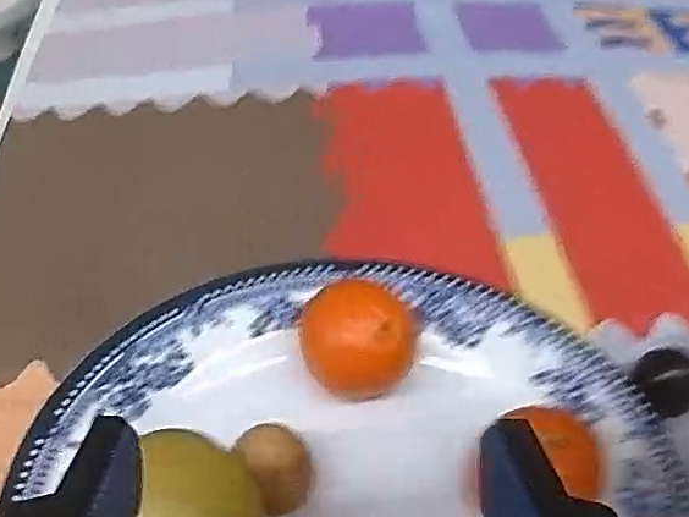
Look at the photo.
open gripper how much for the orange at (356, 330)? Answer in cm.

3.9

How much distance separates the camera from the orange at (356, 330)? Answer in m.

0.237

